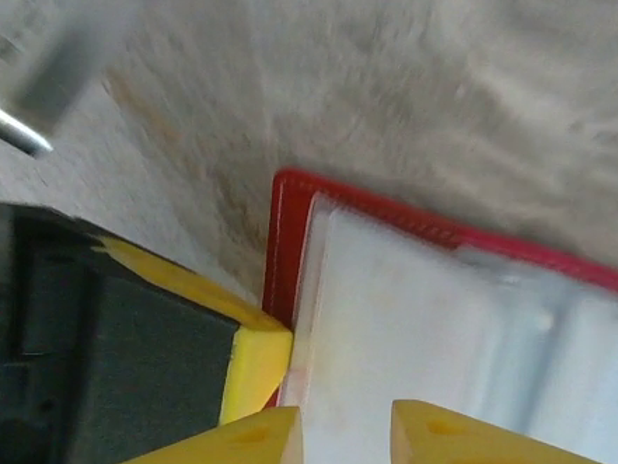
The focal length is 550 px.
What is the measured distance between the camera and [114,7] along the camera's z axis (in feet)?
0.342

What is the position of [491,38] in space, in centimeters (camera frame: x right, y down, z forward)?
(4.1, -4.4, 12.1)

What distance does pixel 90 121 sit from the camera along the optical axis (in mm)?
212

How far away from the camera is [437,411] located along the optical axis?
8.5cm

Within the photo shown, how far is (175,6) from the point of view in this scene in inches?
6.87

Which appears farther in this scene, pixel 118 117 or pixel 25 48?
pixel 118 117

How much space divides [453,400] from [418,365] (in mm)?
12

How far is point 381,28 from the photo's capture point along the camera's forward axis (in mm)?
136

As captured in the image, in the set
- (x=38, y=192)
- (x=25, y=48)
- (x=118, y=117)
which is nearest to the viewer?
(x=25, y=48)

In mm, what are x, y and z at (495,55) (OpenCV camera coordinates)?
(42, -40, 121)

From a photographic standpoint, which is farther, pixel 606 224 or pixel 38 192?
pixel 38 192

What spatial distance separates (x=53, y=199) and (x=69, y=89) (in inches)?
5.83

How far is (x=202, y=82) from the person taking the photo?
0.174m

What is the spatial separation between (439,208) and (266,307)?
68 mm

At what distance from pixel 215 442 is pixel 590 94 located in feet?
0.325

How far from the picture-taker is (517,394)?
12.8cm

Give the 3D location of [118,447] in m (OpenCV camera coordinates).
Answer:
(-0.042, 0.048, 0.125)

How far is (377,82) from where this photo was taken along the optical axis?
139mm

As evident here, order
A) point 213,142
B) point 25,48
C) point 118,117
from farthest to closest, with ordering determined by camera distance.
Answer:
point 118,117
point 213,142
point 25,48

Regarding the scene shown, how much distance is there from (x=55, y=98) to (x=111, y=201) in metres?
0.115

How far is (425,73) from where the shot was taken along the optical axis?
0.432 feet

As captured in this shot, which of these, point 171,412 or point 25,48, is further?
point 171,412
